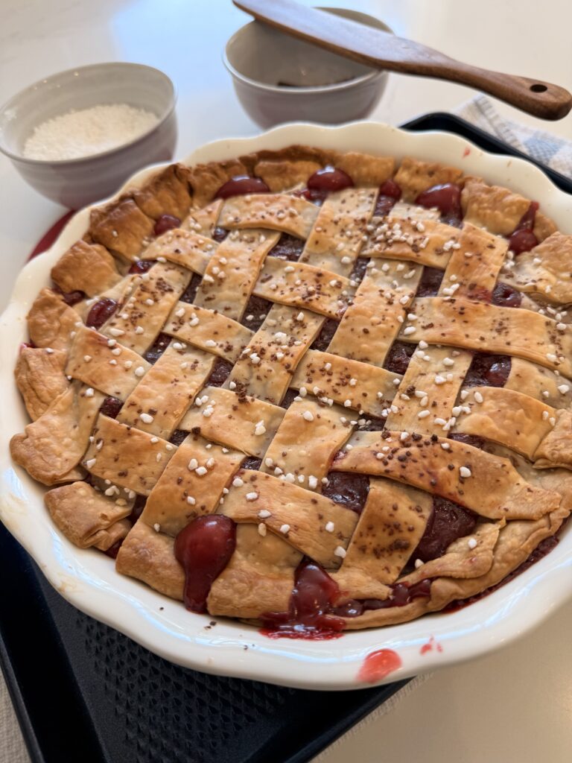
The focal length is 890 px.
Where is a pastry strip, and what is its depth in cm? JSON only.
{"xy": [447, 474], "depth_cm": 39.0}
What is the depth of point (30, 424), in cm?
43.6
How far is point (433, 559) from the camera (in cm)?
38.5
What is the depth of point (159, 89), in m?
0.583
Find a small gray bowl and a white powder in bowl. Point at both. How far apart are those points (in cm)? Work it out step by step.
Small gray bowl: pixel (304, 71), depth ≈ 60.4 cm
White powder in bowl: pixel (88, 132), depth ≈ 57.9 cm
Offset across the image ≈ 14.9 cm
Depth offset = 60.4 − 57.9 = 2.5 cm
Straight-line distance = √(offset across the image² + depth offset²) = √(14.9² + 2.5²) = 15.1 cm
